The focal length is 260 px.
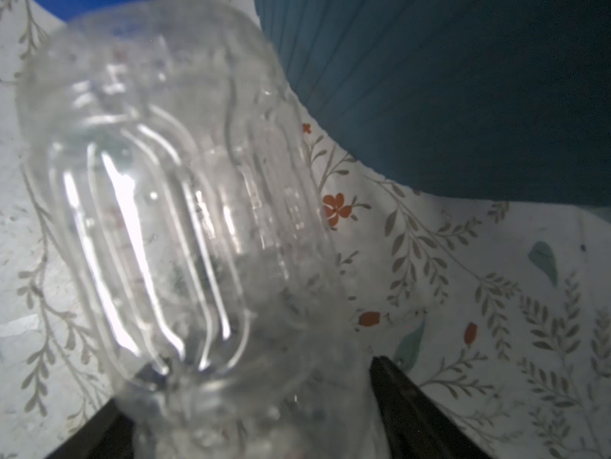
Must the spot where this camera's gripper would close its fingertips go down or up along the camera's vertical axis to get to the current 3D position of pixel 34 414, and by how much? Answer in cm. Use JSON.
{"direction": "down", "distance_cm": 1.9}

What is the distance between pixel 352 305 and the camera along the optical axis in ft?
0.380

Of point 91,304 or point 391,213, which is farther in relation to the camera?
point 391,213

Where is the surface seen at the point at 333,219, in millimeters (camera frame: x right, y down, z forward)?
(11, -4, 111)

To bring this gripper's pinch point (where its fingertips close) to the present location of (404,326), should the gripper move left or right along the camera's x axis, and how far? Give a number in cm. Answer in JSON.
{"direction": "right", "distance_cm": 5.7}

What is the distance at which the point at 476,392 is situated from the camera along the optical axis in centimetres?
13.5

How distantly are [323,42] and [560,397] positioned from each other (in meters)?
0.189

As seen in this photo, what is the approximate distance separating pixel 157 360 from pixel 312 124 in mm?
99

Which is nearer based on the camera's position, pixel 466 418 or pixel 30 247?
pixel 30 247

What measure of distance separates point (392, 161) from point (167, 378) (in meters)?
0.104

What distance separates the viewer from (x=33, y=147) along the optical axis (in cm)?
7.9

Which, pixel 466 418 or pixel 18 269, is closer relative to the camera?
pixel 18 269

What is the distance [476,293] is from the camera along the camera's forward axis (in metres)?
0.131

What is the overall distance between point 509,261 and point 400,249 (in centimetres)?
5.5

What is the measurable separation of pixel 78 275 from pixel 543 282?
203 millimetres

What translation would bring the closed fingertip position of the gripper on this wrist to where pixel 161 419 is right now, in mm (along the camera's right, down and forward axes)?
(-35, 12, -12)

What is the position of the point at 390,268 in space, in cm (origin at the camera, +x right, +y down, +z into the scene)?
(3.6, 1.6, 11.9)

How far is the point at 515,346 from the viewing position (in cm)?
13.8

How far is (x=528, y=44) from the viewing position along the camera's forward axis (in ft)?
0.116

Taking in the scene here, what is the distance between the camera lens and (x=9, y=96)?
76mm

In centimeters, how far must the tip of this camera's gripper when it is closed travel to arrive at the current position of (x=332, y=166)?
7.8

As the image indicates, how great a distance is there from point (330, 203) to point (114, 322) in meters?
0.092

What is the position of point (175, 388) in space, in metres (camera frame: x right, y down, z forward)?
(-0.045, 0.051, 0.084)

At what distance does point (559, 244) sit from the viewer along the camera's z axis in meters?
0.140

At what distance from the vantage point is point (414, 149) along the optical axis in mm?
76
